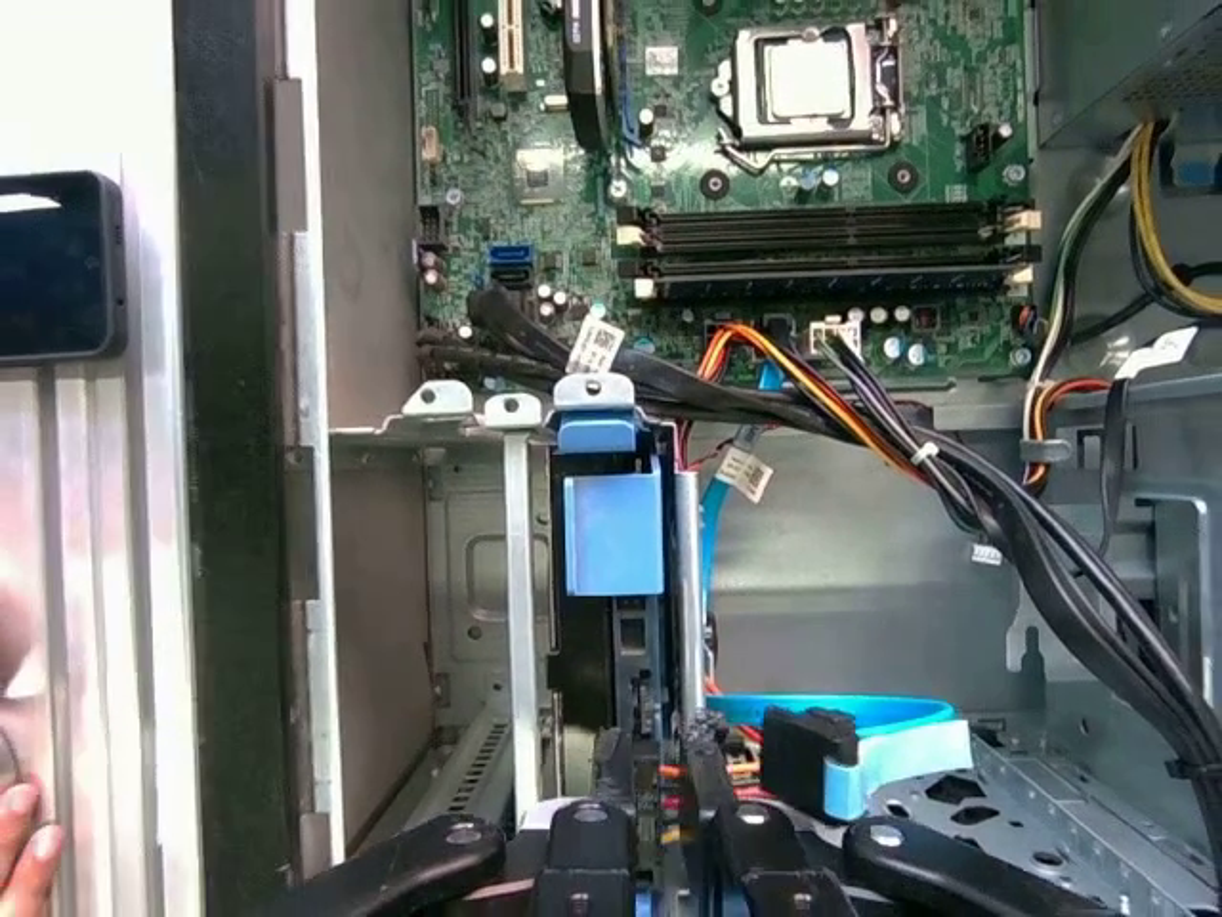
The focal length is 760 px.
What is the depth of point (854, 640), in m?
0.318
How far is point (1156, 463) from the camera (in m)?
0.230
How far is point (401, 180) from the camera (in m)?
0.288
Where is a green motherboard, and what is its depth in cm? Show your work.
Location: (506, 176)
Edge pixels: (417, 191), (1028, 191)
Apparent size = 1028 - 417 = 611 px
Physical size: about 24.4 cm
Distance = focal length * physical size / apparent size = 760 * 24.4 / 611 = 30.4 cm
